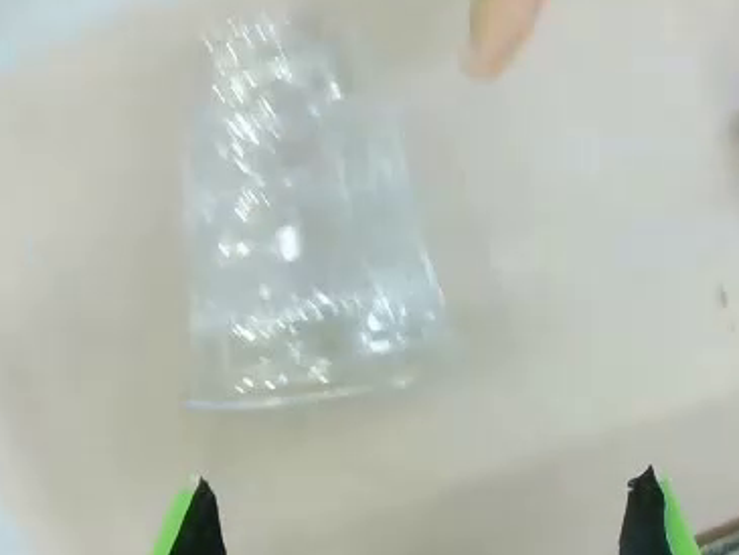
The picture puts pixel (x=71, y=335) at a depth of 10.9 in.
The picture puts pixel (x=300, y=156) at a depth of 10.3 in.
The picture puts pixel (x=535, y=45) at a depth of 9.9 in.
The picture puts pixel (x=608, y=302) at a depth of 10.7 in.
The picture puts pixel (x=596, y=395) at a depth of 11.0 in.
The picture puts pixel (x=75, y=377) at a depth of 11.0 in.
